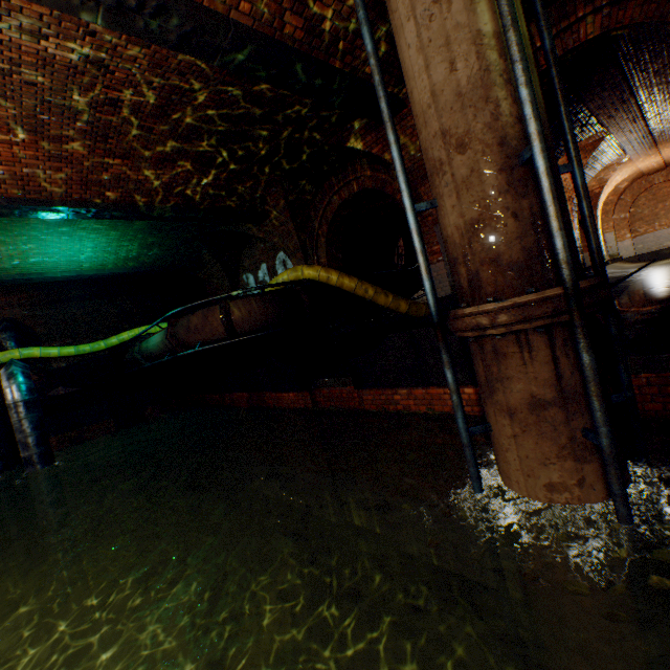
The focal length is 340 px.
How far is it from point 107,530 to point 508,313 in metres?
15.4

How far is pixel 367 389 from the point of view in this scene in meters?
6.84

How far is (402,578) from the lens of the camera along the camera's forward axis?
263 inches

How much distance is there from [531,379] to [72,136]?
7.49 metres

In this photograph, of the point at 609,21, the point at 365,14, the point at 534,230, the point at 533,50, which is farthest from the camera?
the point at 533,50

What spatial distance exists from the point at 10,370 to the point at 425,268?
12.0 meters

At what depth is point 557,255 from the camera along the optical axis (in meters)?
2.32

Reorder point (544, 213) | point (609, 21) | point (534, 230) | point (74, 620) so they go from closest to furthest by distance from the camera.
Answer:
point (544, 213), point (534, 230), point (609, 21), point (74, 620)

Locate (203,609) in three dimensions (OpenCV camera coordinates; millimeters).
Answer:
(-3202, 6697, 8164)

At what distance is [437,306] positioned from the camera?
122 inches

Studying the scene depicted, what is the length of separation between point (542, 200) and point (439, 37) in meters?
1.59

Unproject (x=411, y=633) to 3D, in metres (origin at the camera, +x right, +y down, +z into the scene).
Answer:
(1.32, 5.14, 5.77)

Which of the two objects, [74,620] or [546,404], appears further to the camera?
[74,620]

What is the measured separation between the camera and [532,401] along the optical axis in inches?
107

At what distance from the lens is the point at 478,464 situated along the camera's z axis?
12.2 feet

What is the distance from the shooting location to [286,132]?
681cm

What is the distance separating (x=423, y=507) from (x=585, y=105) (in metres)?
10.4

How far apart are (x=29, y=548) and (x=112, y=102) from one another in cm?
1308

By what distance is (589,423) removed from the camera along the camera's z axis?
8.60ft

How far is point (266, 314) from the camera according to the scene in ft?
26.5

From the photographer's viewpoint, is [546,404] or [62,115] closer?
[546,404]

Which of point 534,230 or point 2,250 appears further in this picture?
point 2,250

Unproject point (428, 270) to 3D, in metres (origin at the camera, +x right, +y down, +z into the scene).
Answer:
(0.86, -0.59, 3.09)
